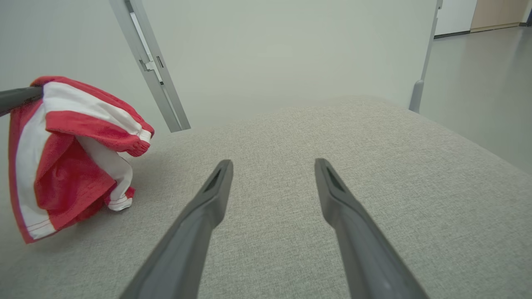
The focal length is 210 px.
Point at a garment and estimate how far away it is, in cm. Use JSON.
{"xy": [70, 165], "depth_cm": 21.2}
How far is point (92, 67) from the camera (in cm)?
61.3
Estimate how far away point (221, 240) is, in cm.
20.8
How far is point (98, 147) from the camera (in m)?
0.224
